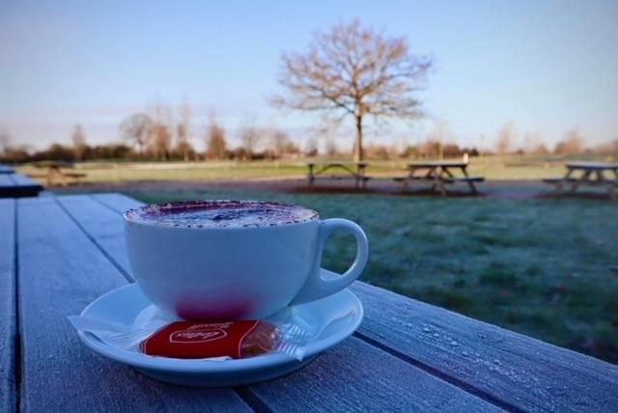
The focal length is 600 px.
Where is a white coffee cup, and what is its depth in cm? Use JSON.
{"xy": [236, 264], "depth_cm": 32.0}
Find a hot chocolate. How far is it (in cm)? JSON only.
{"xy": [221, 214], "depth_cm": 37.0}
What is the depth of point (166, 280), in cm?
32.9
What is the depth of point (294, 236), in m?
0.335
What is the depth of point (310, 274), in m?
0.361
